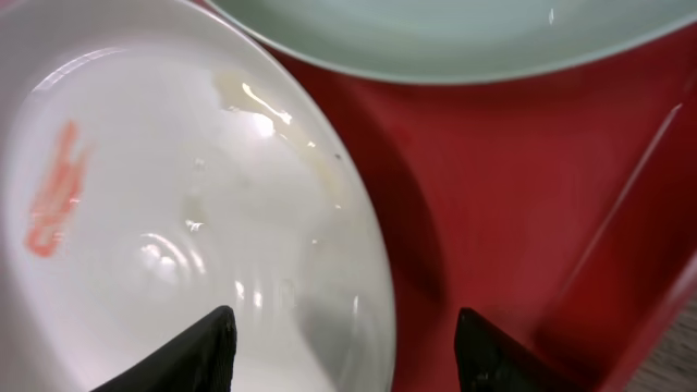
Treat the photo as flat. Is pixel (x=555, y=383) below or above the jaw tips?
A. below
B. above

A. below

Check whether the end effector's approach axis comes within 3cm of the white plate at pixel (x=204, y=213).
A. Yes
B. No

B. No

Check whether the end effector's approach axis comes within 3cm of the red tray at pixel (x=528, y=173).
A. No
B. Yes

A. No

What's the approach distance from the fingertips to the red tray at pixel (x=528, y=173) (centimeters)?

1.5cm

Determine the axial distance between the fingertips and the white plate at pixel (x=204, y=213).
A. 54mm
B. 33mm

B. 33mm

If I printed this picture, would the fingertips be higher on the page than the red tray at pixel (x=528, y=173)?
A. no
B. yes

A. no

